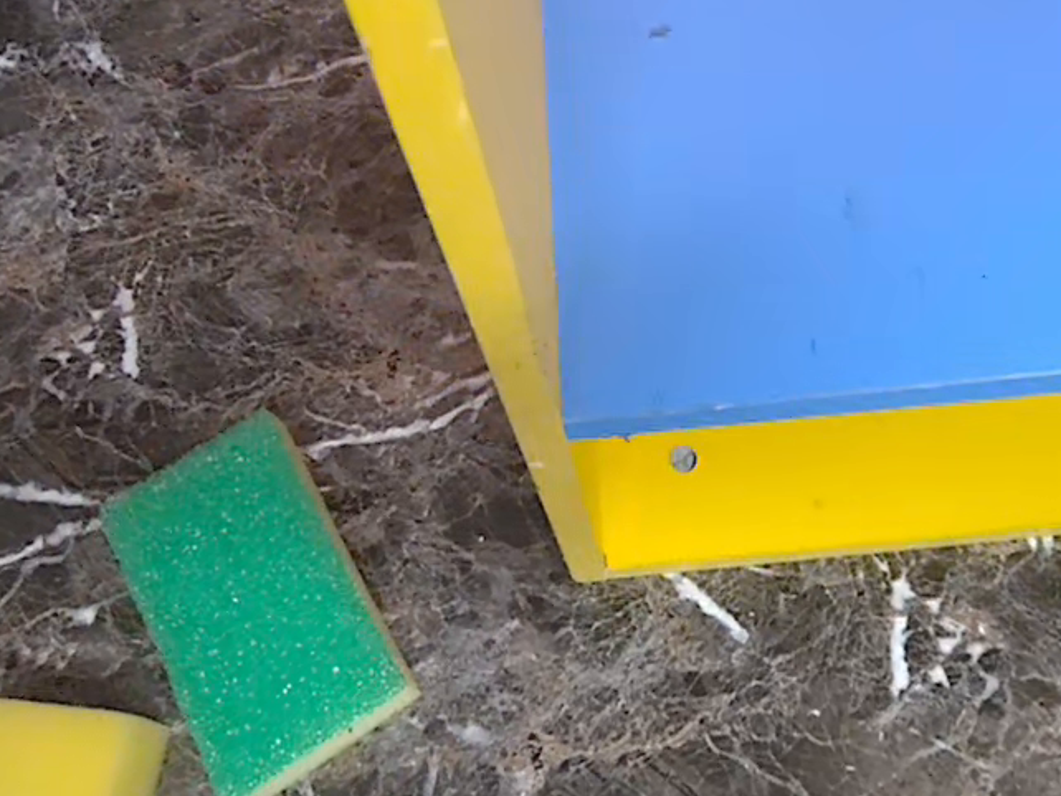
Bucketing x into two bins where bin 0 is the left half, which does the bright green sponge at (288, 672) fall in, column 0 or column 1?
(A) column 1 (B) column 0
(B) column 0

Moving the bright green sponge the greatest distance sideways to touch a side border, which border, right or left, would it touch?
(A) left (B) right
(B) right

